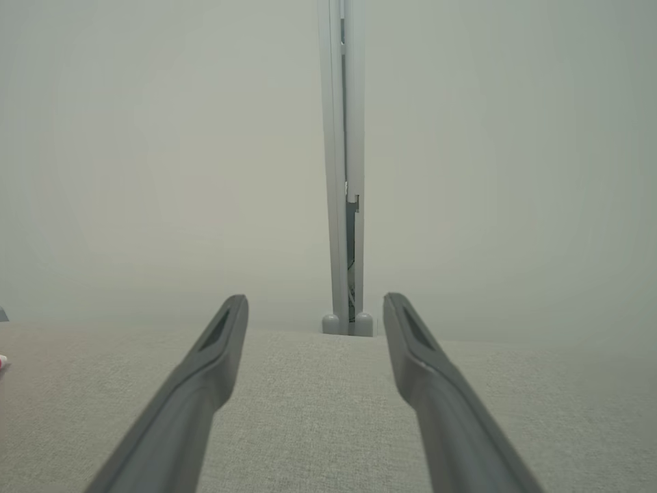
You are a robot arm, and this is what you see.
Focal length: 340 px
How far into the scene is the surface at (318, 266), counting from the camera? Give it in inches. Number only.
28
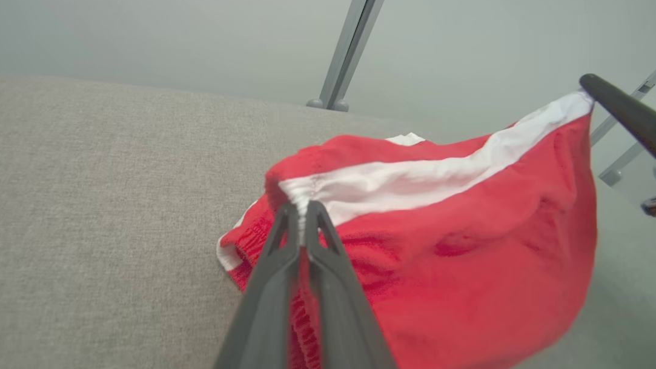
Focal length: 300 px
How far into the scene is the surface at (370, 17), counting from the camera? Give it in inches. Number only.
24
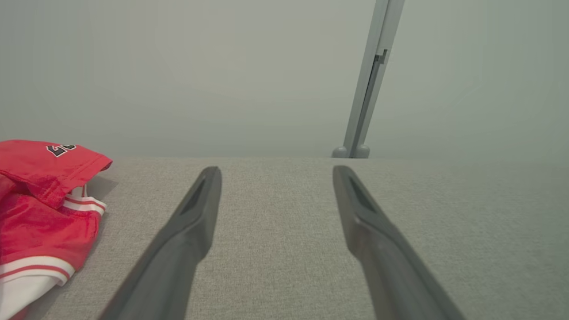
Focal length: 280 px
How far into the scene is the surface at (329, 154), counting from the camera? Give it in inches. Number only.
31
